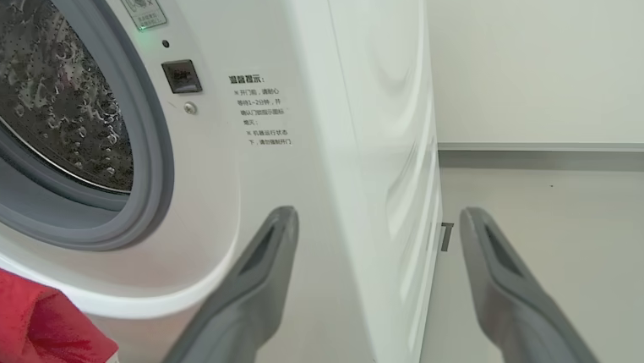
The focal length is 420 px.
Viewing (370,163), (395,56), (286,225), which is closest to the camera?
(286,225)

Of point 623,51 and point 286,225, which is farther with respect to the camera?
point 623,51

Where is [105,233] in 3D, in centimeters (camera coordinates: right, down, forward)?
(-19.8, 4.7, 39.1)

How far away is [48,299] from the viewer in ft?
0.982

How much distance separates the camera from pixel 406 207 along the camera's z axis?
45.9 centimetres

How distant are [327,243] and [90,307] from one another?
0.312 metres

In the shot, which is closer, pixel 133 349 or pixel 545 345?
pixel 545 345

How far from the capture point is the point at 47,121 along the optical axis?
1.582ft

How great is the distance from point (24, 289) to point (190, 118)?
15.2 cm

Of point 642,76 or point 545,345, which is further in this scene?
point 642,76

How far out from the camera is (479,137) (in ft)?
2.745

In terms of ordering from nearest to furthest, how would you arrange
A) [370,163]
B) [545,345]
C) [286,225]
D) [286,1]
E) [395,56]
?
1. [545,345]
2. [286,225]
3. [286,1]
4. [370,163]
5. [395,56]

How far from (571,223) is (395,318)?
482 millimetres

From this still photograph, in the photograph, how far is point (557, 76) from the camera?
72.6 centimetres

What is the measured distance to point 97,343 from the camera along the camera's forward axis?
32.8 cm

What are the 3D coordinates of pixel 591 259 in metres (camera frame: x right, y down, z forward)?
(0.437, 0.125, 0.630)

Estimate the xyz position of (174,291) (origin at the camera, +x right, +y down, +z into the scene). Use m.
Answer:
(-0.143, 0.106, 0.405)

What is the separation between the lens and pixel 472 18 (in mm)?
728

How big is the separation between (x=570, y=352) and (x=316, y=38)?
0.209 m

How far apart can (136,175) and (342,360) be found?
9.14 inches

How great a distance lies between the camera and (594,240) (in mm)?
662

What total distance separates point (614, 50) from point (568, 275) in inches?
15.46

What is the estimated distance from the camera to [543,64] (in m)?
0.725
